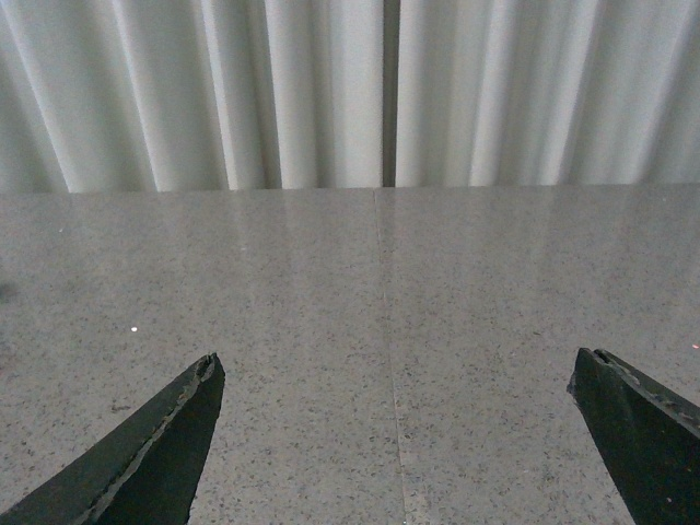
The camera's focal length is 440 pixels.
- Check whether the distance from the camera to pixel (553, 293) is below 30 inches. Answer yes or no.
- Yes
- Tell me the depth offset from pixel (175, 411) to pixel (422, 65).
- 20.4 inches
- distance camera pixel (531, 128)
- 26.2 inches
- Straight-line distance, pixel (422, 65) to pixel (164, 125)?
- 14.9 inches
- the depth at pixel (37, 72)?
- 22.9 inches
